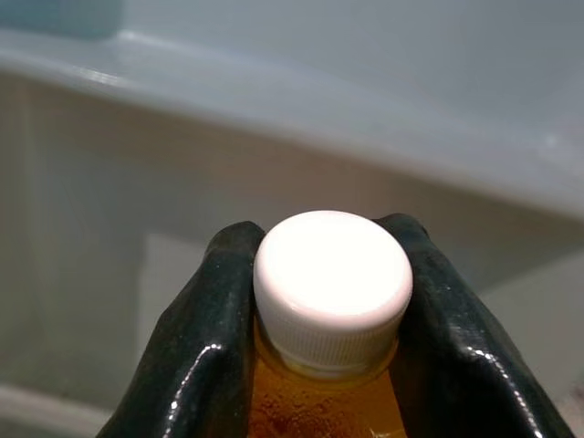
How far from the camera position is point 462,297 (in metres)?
0.063

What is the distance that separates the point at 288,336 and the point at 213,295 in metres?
0.015

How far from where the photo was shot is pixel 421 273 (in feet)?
0.221

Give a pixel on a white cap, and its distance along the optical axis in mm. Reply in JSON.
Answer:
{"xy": [334, 269], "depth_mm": 65}

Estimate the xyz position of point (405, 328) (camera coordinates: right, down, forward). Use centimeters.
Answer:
(2.1, 2.1, 6.7)

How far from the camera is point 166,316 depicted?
0.065 metres

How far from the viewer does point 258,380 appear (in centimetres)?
7.1

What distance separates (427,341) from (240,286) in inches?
1.29

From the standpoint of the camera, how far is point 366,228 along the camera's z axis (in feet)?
0.243

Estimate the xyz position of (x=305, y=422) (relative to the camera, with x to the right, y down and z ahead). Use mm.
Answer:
(3, 43, 76)

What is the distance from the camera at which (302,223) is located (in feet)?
0.246

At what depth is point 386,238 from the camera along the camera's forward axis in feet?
0.236

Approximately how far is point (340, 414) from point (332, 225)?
1.52 inches

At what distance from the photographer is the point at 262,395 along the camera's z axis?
0.241 ft
